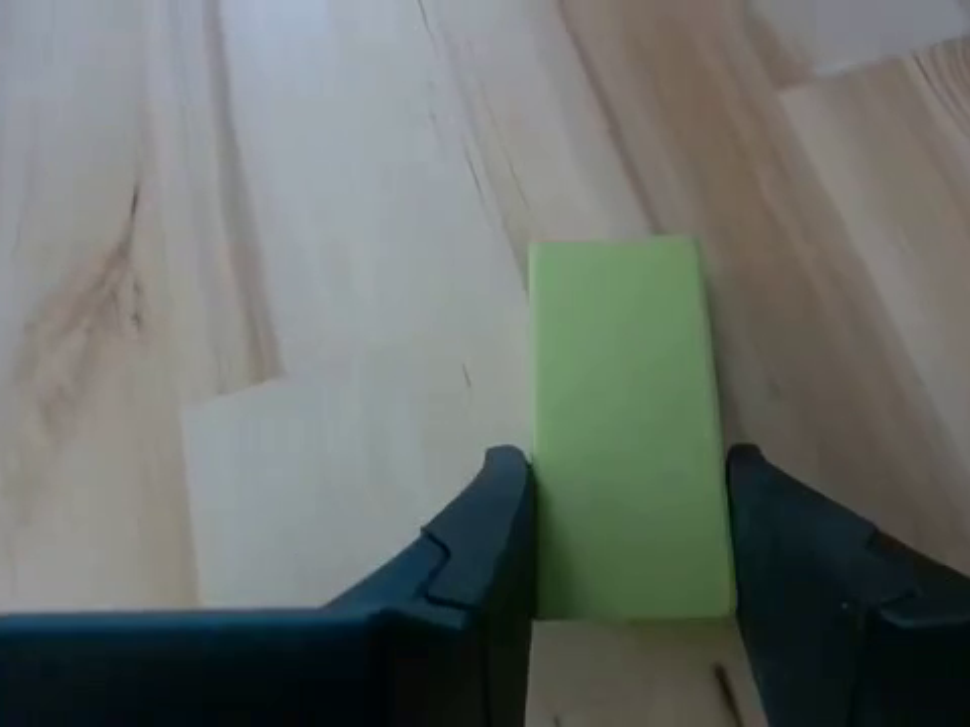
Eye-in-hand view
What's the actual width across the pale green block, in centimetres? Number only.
2.8
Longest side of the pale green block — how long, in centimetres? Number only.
5.8
